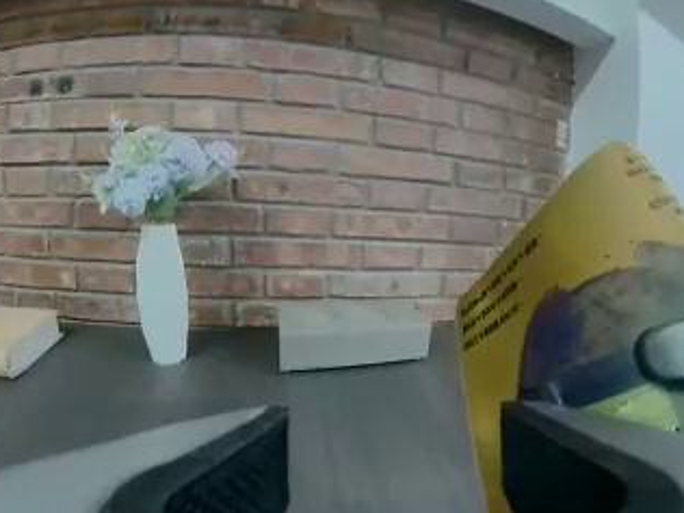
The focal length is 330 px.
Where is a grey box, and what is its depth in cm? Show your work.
Pixel: (356, 338)
Edges: (277, 338), (430, 327)
Apparent size = √((430 - 277)² + (338 - 327)²) = 153 px
Actual size ≈ 24.1 cm
Depth = focal length × actual size / apparent size = 330 × 24.1 / 153 = 52.0 cm
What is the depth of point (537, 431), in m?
0.069
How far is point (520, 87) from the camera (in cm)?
65.6
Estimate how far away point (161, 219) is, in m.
0.398
